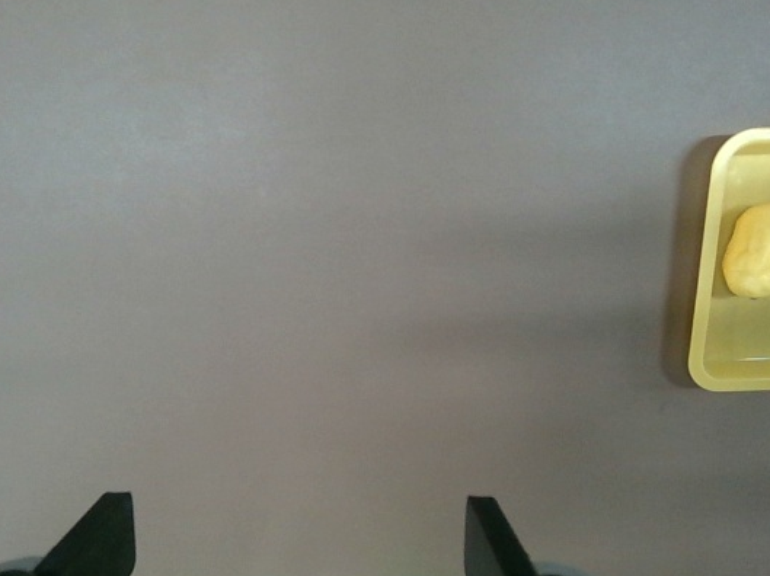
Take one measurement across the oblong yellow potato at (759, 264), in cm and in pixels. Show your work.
Real span: about 8.8 cm
Opposite edges: (759, 205), (759, 297)
Span in the image = 297 - 205 = 92 px
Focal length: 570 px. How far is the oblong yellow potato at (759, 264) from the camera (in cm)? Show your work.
Distance = focal length * real span / span in the image = 570 * 8.8 / 92 = 54.5 cm
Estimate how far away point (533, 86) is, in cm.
53.9
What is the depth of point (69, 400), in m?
0.627
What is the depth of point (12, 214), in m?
0.583
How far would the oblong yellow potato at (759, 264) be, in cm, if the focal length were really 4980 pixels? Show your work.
Distance = focal length * real span / span in the image = 4980 * 8.8 / 92 = 476.3 cm
